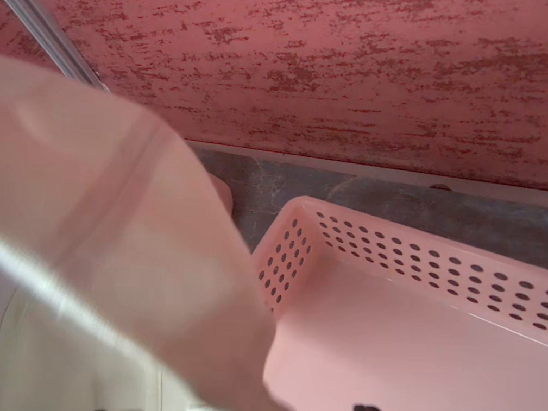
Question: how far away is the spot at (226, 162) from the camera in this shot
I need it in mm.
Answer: The distance between the lens and the spot at (226, 162) is 566 mm.

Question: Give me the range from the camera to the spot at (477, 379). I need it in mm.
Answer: In camera coordinates, the spot at (477, 379) has a depth of 300 mm.

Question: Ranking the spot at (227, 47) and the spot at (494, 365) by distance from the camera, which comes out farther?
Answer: Of the spot at (227, 47) and the spot at (494, 365), the more remote from the camera is the spot at (227, 47).

